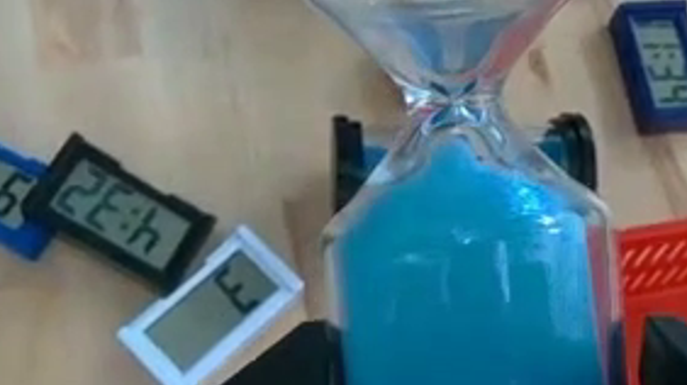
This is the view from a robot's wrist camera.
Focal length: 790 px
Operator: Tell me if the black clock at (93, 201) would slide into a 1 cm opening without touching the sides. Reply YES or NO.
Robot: NO
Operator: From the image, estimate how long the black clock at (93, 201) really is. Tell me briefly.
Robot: At its longest, the black clock at (93, 201) measures roughly 6.1 cm.
